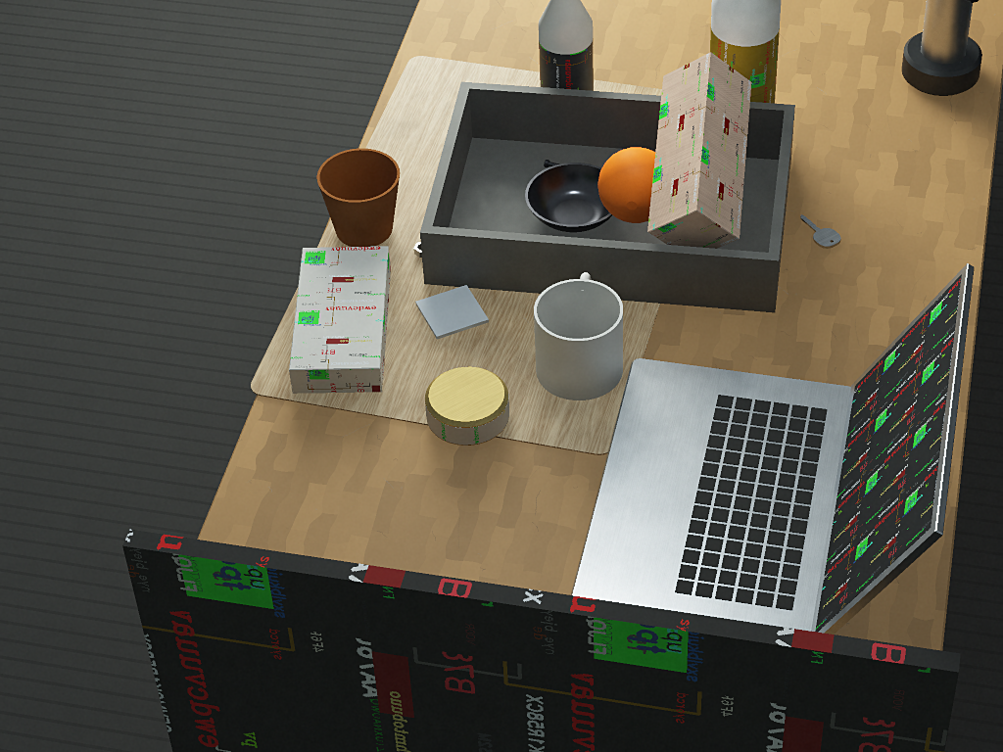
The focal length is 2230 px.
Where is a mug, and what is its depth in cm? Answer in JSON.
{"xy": [579, 357], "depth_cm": 225.2}
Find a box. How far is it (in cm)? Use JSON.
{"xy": [341, 320], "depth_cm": 234.1}
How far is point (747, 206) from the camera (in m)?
2.494
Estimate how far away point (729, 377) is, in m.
2.295
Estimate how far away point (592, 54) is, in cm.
254.0
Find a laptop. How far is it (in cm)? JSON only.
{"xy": [779, 482], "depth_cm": 219.1}
